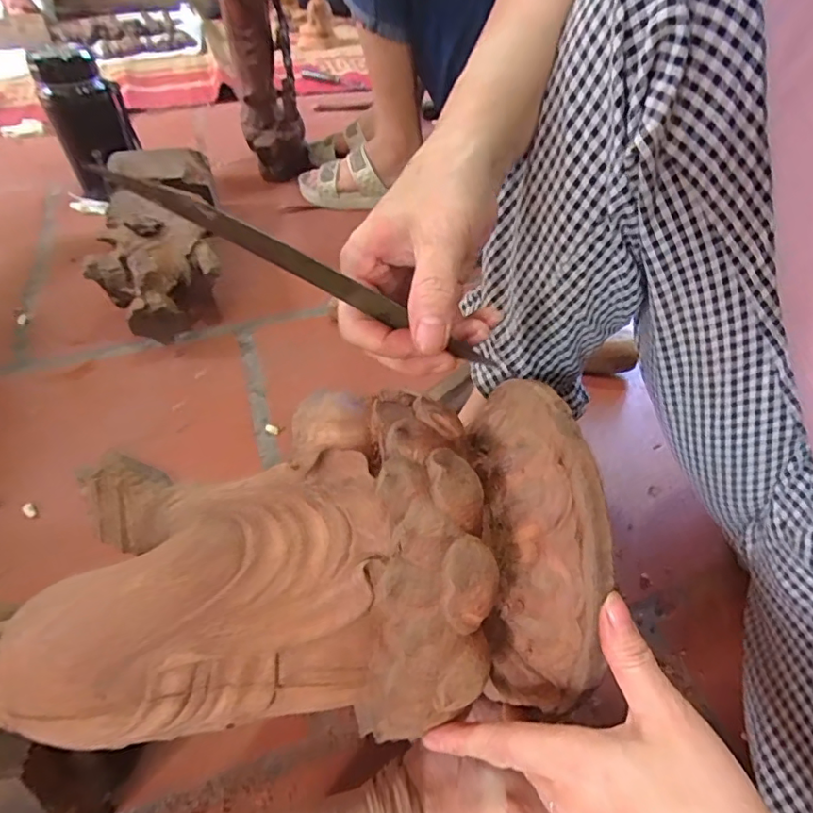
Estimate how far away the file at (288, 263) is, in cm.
25.4
